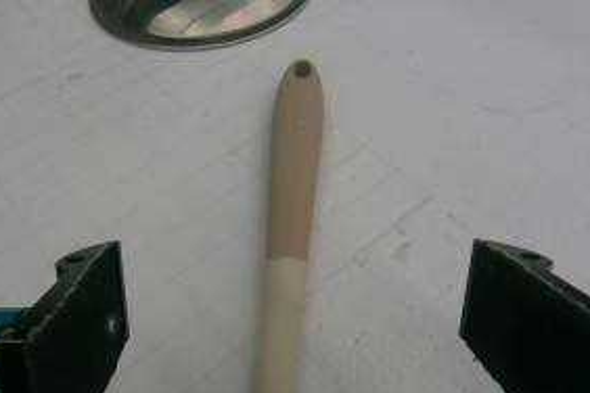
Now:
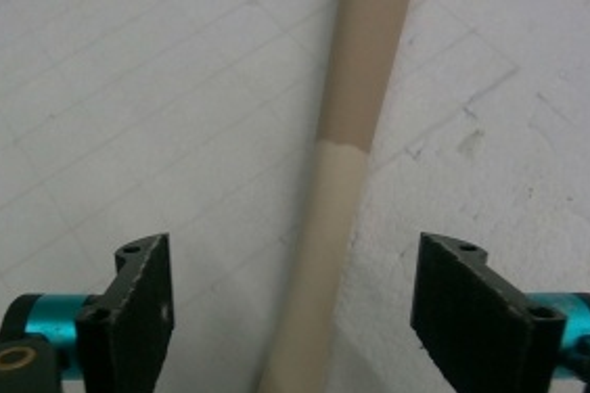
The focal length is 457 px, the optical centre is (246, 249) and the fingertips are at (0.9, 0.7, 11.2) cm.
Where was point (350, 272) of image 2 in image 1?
[316, 357]
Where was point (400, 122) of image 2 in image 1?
[348, 239]
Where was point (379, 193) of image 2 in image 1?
[336, 293]
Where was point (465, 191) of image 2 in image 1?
[401, 289]
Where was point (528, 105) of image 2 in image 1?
[442, 222]
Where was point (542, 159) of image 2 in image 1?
[456, 262]
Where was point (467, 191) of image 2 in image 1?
[403, 288]
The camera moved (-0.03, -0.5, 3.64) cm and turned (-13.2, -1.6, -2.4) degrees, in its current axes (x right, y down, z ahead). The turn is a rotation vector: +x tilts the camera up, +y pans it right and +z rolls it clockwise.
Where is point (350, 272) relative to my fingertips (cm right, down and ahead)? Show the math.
In image 1: (316, 357)
Lens distortion: small
With the camera's turn undone = (316, 357) rotated by (13.2, 1.6, 2.4) degrees = (325, 253)
Shift in x = 325 - 350 = -25 px
Pixels from centre = 325 - 246 = 79 px
Depth = (focal length * move right - pixels from centre * move ahead) / shift = (457 * (-0.03) - 79 * 3.64) / (-25) = (-13.71 - 287.56) / (-25) = -301.27 / (-25) = 12.1 cm
Right of the camera = (x - centre x) * depth / focal length = (350 - 246) * 12.1 / 457 = 2.8 cm
Down from the camera = (y - centre y) * depth / focal length = (272 - 249) * 12.1 / 457 = 0.6 cm
Offset = (right, down, depth) - fingertips = (2.8, 0.6, 12.1) - (0.9, 0.7, 11.2) = (1.9, -0.1, 0.9) cm
Is that point where the fingertips would close? maybe
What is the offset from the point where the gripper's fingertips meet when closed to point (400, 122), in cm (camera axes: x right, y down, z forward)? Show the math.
In image 1: (348, 239)
Lens distortion: small
With the camera's turn undone = (348, 239) rotated by (13.2, 1.6, 2.4) degrees = (368, 136)
Shift in x = 368 - 400 = -32 px
Pixels from centre = 368 - 246 = 122 px
Depth = (focal length * move right - pixels from centre * move ahead) / shift = (457 * (-0.03) - 122 * 3.64) / (-32) = (-13.71 - 444.08) / (-32) = -457.79 / (-32) = 14.3 cm
Right of the camera = (x - centre x) * depth / focal length = (400 - 246) * 14.3 / 457 = 4.8 cm
Down from the camera = (y - centre y) * depth / focal length = (122 - 249) * 14.3 / 457 = -4.0 cm
Offset = (right, down, depth) - fingertips = (4.8, -4.0, 14.3) - (0.9, 0.7, 11.2) = (3.9, -4.7, 3.1) cm
Is that point where the fingertips would close? no
